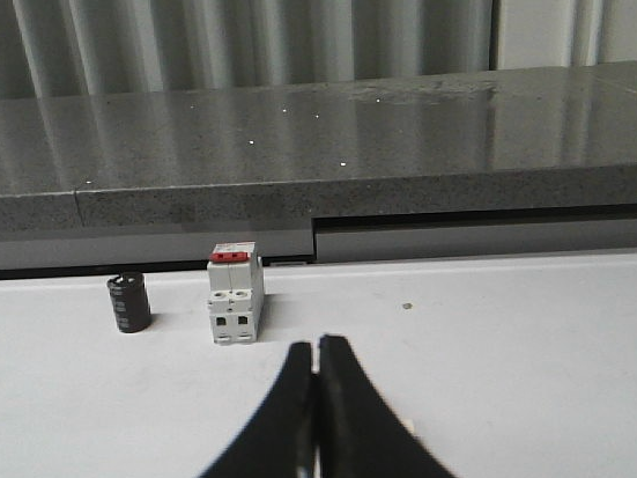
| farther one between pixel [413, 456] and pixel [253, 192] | Pixel [253, 192]. |
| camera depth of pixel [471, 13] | 104.8 cm. |
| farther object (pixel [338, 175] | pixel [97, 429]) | Pixel [338, 175]. |
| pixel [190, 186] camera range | 54.8 cm. |
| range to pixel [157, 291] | 56.5 cm. |
